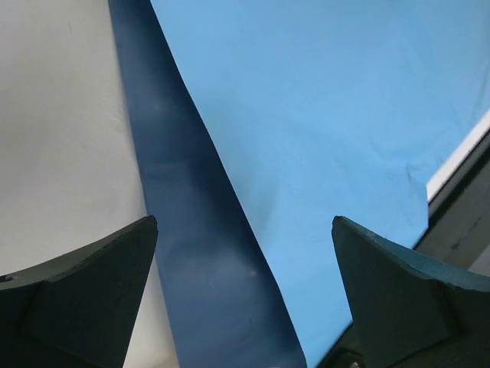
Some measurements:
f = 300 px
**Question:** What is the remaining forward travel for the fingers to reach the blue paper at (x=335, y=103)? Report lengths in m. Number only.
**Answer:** 0.108

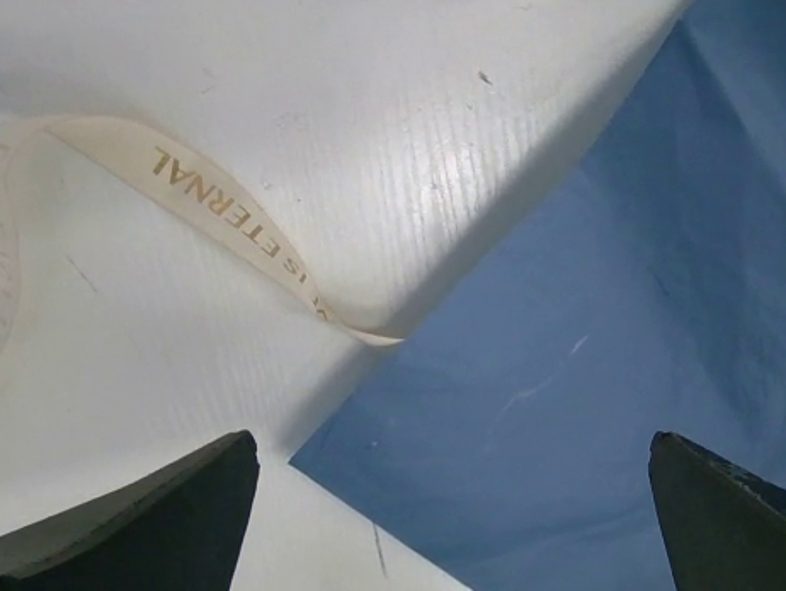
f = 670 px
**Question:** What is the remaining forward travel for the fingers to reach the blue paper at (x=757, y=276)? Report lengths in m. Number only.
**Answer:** 0.185

